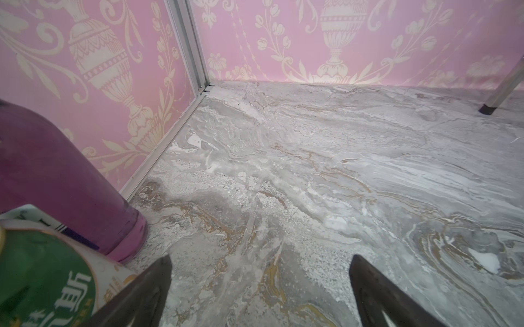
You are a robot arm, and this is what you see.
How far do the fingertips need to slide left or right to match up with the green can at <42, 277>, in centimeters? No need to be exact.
10 centimeters left to line up with the green can at <42, 277>.
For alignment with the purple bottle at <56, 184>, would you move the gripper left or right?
That's left.
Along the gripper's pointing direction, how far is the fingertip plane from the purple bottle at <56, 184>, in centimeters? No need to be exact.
4 centimeters along the approach axis.
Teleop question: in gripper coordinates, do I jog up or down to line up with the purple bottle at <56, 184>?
In the gripper's own frame, pointing straight at the purple bottle at <56, 184> requires the gripper to move up.
